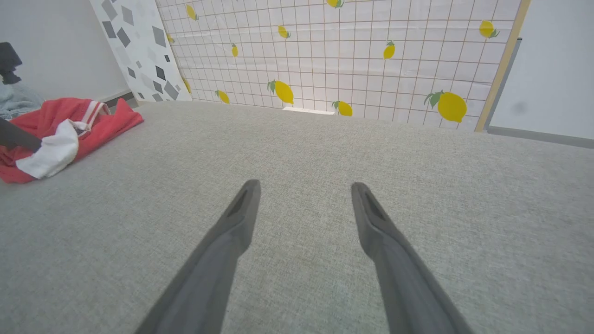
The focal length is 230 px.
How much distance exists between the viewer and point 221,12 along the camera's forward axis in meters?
0.767

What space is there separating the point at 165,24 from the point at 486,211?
117.6 cm

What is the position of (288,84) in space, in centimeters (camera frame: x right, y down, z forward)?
(-2.4, -29.4, 81.2)

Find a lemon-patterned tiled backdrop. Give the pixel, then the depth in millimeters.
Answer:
(348, 56), 662 millimeters

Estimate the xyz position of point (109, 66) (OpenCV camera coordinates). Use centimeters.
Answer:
(-122.8, -66.5, 146.1)

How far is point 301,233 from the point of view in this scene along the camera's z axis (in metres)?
0.157

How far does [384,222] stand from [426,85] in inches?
26.20

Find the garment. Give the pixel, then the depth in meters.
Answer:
(65,134), 0.247 meters

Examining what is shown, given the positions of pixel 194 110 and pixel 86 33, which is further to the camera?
pixel 86 33

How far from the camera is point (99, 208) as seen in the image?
0.197 m

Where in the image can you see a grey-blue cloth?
(14,99)

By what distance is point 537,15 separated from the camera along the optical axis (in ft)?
1.768

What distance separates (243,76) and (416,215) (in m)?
0.864

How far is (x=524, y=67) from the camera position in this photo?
610mm

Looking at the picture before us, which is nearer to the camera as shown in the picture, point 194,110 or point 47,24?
point 194,110

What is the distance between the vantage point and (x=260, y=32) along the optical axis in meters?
0.746

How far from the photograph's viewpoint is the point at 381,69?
642mm

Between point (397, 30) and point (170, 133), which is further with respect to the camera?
point (397, 30)

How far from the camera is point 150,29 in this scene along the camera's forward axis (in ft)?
3.127

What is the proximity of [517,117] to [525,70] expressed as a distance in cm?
14.4
